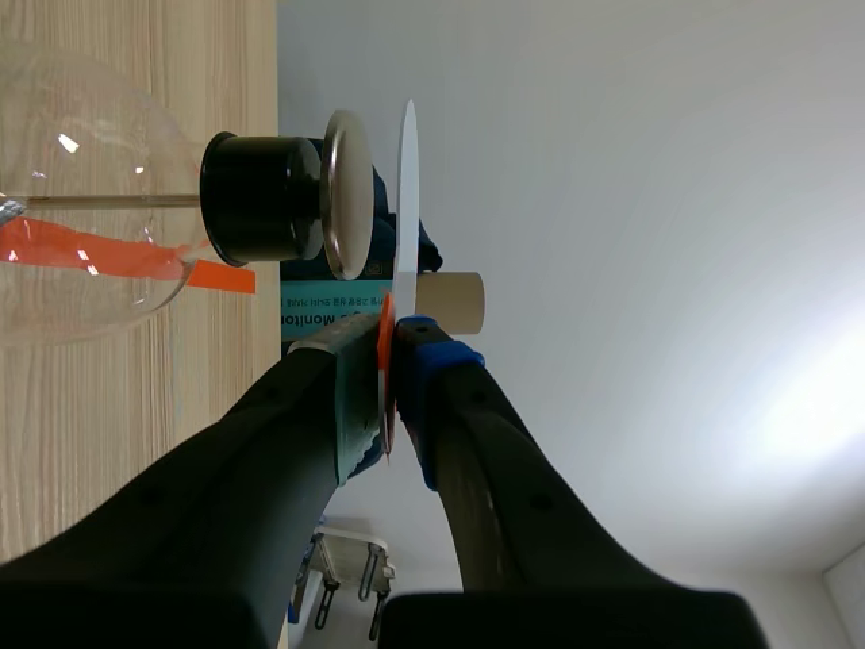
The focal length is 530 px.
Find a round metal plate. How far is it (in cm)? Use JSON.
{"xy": [341, 195], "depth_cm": 14.2}
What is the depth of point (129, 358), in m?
0.29
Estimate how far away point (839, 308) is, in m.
1.23
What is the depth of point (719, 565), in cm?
222.6
